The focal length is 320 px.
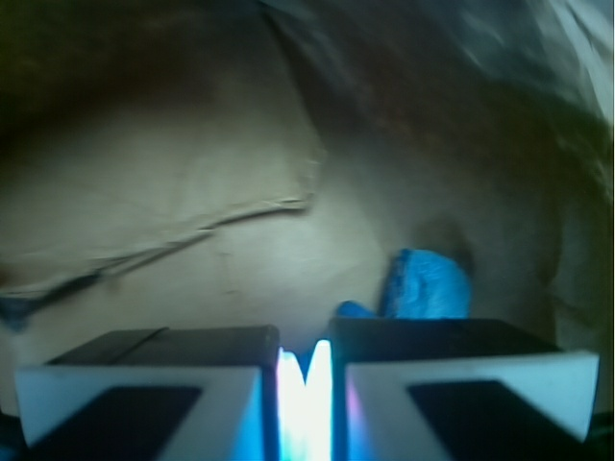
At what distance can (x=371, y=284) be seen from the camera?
0.433 ft

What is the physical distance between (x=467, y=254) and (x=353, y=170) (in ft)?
0.19

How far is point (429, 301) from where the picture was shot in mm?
110

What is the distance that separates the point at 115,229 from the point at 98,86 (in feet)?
0.21

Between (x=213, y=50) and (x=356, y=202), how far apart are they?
0.09 metres

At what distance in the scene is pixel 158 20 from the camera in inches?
5.13

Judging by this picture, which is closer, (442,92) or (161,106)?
(442,92)

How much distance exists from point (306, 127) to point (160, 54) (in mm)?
73

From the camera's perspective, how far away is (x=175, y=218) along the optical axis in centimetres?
13.1

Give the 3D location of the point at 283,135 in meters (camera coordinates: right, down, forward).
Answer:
(-0.004, -0.041, 0.132)

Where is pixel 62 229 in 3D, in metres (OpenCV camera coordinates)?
(-0.097, -0.003, 0.129)

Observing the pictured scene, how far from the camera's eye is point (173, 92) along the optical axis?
13.5 centimetres

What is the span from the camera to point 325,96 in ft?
0.45

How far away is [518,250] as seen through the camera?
11.2 centimetres

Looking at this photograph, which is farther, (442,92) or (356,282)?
(356,282)

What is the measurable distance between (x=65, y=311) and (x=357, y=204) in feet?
0.43

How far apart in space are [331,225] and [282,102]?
5.6 centimetres

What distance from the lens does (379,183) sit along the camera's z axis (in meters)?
0.13

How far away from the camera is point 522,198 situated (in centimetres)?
10.2

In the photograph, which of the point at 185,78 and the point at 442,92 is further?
the point at 185,78

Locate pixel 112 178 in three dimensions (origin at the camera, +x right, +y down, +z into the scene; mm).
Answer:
(-77, -24, 132)
